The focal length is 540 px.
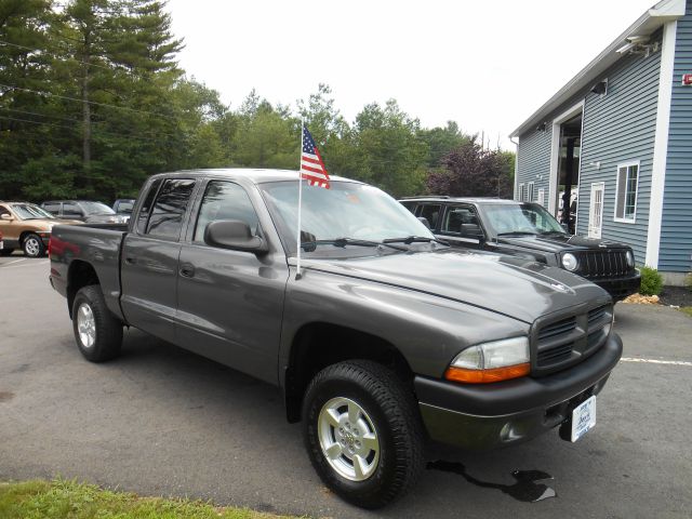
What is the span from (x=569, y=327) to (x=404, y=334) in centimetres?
95

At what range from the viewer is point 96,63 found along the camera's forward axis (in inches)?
1287

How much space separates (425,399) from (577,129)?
21.0 m

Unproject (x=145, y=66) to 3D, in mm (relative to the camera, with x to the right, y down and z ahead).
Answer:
(-13450, -12943, 36125)

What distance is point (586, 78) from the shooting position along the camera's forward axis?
14836 millimetres

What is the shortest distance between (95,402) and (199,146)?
131 feet

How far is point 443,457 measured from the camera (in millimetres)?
3461

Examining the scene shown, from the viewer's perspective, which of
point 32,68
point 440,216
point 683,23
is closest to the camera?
point 440,216

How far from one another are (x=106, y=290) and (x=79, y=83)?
3245cm

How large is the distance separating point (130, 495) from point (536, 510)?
2.19 metres

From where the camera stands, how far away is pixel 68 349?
5.77 meters

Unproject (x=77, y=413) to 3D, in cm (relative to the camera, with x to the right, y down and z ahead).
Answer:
(-203, 116, 407)

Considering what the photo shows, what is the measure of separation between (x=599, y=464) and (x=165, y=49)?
159 feet

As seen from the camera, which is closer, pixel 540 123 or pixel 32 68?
pixel 540 123

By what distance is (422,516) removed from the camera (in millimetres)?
2795

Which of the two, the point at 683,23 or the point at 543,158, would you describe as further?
the point at 543,158

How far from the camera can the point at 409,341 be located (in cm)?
257

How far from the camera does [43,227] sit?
15516 millimetres

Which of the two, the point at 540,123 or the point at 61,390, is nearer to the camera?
the point at 61,390

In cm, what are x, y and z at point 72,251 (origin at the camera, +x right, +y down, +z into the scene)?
(-273, -8, 539)

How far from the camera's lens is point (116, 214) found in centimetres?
1925

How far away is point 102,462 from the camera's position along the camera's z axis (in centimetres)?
332

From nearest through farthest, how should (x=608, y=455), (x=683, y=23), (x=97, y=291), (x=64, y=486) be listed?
(x=64, y=486) → (x=608, y=455) → (x=97, y=291) → (x=683, y=23)
